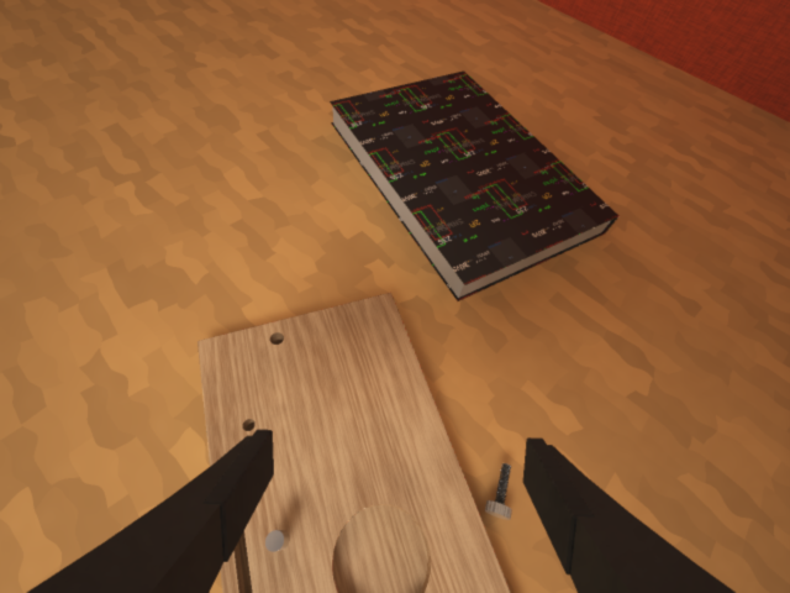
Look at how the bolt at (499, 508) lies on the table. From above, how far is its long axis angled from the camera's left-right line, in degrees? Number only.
70
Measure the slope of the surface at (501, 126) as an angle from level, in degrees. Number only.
0
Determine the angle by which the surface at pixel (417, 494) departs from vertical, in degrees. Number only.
90
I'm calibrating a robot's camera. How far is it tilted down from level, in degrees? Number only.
58
